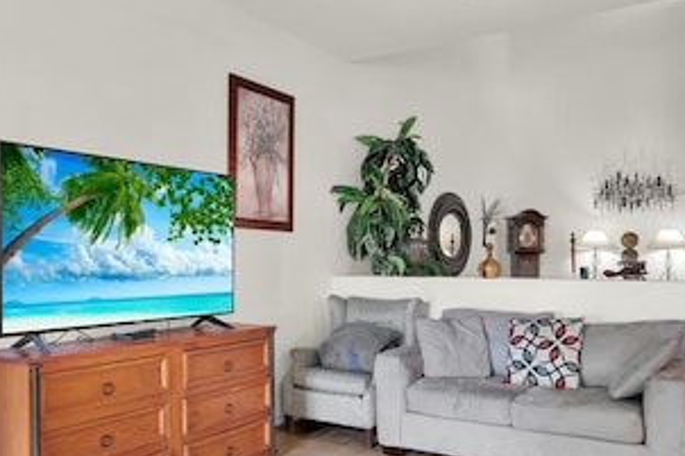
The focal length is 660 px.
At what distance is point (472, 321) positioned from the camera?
13.4 feet

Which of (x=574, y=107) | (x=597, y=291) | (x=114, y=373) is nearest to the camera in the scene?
(x=114, y=373)

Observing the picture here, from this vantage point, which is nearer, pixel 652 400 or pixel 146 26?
pixel 652 400

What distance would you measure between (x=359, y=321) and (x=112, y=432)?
214 cm

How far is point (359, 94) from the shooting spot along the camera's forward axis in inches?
224

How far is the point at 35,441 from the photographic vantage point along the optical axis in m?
2.56

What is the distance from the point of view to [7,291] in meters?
2.81

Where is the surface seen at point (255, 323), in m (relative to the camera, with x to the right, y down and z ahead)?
(-0.59, 0.65, 4.42)

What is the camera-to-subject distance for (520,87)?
764 centimetres

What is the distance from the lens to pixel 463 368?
3.92 m

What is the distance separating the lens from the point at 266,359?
381 centimetres

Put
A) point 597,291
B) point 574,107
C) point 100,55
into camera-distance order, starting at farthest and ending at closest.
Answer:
point 574,107 → point 597,291 → point 100,55

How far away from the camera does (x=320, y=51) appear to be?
5.25 m

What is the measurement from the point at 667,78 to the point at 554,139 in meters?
1.27

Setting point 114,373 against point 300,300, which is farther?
point 300,300

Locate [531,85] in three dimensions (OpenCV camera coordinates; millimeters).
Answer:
(2127, -1592, 7595)

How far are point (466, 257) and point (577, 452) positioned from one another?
14.3 feet

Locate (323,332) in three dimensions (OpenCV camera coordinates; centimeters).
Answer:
(-15, 82, 513)

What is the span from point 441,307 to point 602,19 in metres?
2.99

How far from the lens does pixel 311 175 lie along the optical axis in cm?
510

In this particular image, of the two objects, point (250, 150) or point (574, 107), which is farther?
point (574, 107)

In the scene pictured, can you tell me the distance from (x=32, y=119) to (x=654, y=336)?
3286 millimetres

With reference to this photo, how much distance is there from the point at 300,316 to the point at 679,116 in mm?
4647
